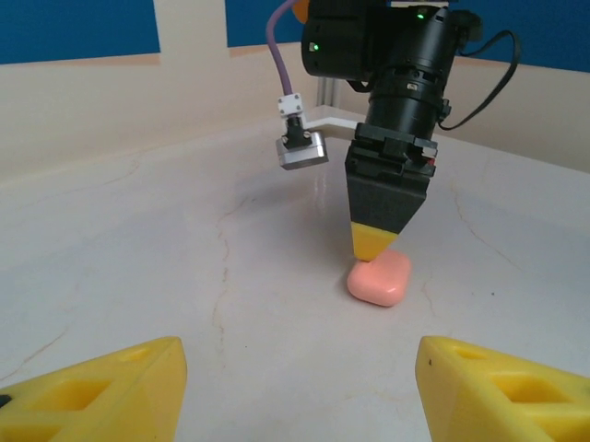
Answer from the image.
### So how far away from us is the pink charging case seen at (x=379, y=278) in this picture?
About 28 centimetres.

### So how far away from us is the spot at (x=481, y=394) in this picture?
About 6 centimetres.

### So how far away from us is the spot at (x=552, y=236) in this picture?
About 38 centimetres.

### So how far away from us is the spot at (x=386, y=214) in this picture?
About 26 centimetres.

### So how far away from us is the spot at (x=311, y=391) in this picture?
About 22 centimetres.

### So how far away from us is the spot at (x=269, y=364) in this picture?
About 23 centimetres.

### Give me the depth of the spot at (x=85, y=358).
About 23 centimetres.

### How far is the spot at (x=258, y=52) to the pink charging case seen at (x=379, y=278)?
About 54 centimetres.

